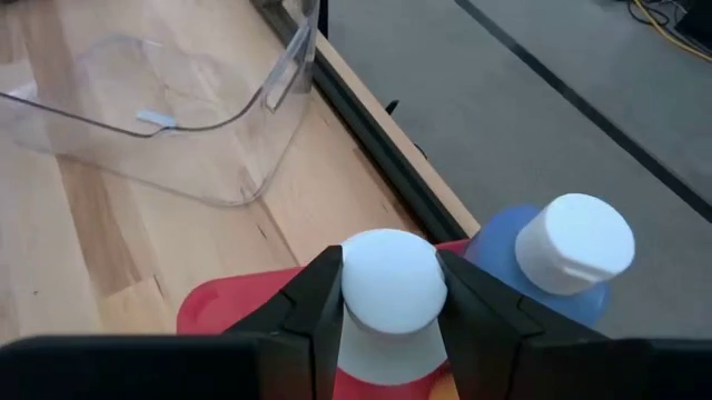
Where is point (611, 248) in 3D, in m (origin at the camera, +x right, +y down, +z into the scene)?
(0.074, 0.013, 0.105)

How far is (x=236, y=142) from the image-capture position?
22.0cm

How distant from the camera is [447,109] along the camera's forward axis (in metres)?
1.53

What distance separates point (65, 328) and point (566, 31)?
233.2 centimetres

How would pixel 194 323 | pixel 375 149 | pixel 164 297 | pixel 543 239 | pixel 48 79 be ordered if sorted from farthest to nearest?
1. pixel 48 79
2. pixel 375 149
3. pixel 164 297
4. pixel 194 323
5. pixel 543 239

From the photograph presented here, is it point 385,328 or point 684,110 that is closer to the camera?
point 385,328

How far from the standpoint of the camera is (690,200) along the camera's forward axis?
1.43 meters

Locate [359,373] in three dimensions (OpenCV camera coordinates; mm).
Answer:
(1, 50, 105)

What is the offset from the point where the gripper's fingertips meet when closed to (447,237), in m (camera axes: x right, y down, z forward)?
(0.057, 0.007, 0.160)

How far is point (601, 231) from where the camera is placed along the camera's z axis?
10.8cm

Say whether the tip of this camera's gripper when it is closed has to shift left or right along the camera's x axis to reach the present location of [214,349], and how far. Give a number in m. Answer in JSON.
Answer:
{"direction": "left", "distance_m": 0.025}

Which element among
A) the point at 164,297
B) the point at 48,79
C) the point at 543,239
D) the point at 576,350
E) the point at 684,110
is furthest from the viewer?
the point at 684,110

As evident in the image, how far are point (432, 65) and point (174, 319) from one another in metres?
1.66

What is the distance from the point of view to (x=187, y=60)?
36.2 centimetres

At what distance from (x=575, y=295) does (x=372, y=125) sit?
0.736 feet

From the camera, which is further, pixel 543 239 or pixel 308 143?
pixel 308 143

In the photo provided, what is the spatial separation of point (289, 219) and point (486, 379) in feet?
0.75

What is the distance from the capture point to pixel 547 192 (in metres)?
1.38

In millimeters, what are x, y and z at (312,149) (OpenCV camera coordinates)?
(-40, -47, 319)

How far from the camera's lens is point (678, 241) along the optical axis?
1333 millimetres

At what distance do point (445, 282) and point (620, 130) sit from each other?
1.91 metres

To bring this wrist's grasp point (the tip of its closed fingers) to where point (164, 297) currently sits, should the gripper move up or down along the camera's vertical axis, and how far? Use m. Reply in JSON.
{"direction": "down", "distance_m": 0.047}

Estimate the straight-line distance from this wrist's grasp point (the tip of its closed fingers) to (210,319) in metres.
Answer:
0.14

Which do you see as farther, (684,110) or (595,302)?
(684,110)

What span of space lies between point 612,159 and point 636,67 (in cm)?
69.0

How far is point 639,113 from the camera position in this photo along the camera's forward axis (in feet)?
5.39

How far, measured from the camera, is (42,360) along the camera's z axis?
3.5cm
